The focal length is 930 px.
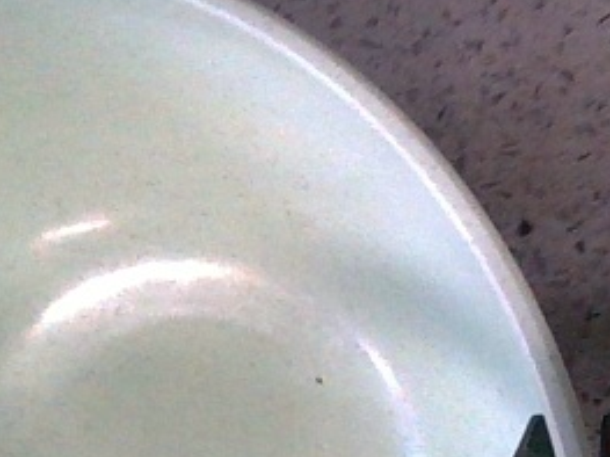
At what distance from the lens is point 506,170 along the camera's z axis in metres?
0.144

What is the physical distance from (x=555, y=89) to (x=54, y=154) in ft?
0.246

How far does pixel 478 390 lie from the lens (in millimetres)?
121

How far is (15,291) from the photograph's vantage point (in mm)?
148

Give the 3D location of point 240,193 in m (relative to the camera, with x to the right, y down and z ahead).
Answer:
(-0.008, -0.005, 0.130)

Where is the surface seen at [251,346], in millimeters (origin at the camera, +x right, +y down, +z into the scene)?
(-7, 18, 142)

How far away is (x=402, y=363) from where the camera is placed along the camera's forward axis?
0.133 metres

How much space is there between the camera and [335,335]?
138 mm

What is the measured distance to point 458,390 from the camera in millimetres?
126

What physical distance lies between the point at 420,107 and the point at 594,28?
0.031 metres

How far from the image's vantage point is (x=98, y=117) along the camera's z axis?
0.126 metres

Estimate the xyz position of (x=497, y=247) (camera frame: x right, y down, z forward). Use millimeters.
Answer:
(18, 2, 84)

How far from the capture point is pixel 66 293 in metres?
0.148

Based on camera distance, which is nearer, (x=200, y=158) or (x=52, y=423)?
(x=200, y=158)

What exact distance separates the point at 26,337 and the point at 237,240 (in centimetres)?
3.7

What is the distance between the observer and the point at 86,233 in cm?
14.4

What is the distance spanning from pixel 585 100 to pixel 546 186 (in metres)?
0.015

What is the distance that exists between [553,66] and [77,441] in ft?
0.307
